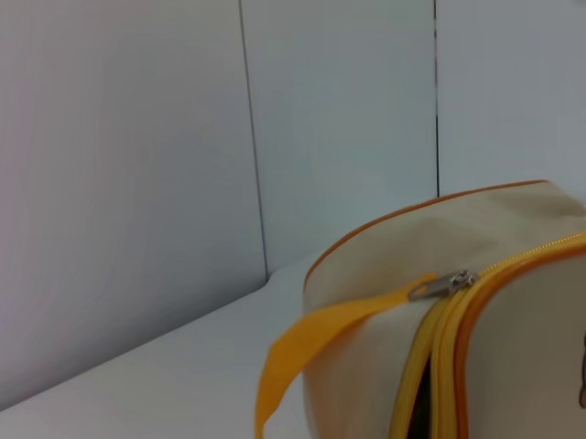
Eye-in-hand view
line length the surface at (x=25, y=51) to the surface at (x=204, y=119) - 14.8cm
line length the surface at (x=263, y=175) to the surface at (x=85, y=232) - 18.3cm
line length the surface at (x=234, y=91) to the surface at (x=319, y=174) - 14.2cm
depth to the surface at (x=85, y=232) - 39.5cm
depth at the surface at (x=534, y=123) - 69.2cm
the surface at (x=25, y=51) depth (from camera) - 35.2cm
